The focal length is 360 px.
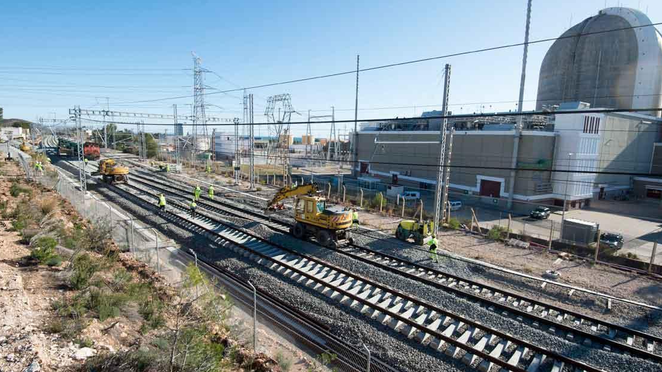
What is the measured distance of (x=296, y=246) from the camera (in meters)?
16.9

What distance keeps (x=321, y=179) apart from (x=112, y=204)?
2745 centimetres

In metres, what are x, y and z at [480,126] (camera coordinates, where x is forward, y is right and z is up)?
(41.44, 17.17, 6.82)

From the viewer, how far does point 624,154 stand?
45157mm

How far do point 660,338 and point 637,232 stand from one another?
24.7m

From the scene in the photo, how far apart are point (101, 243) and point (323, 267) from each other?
29.5 feet

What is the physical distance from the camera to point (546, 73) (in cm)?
5401

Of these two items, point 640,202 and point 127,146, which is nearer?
point 640,202

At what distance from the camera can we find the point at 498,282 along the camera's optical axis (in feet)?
45.7

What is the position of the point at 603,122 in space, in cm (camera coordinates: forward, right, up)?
(3976, 2984, 690)

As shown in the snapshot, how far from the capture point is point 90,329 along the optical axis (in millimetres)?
7347

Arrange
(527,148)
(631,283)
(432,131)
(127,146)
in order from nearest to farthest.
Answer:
(631,283) < (527,148) < (432,131) < (127,146)

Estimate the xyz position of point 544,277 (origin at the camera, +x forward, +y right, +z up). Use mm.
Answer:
(14584, 8656, -3745)

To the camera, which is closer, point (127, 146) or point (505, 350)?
point (505, 350)

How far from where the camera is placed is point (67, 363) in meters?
5.97

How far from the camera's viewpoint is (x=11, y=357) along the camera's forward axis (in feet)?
18.8

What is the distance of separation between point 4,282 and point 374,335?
9.48 meters

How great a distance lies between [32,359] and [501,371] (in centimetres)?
928

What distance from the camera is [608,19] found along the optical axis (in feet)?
165

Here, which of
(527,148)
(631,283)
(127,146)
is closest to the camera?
(631,283)

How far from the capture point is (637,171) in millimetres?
47080

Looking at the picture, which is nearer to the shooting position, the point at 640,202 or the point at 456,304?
the point at 456,304

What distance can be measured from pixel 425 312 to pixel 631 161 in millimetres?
51235
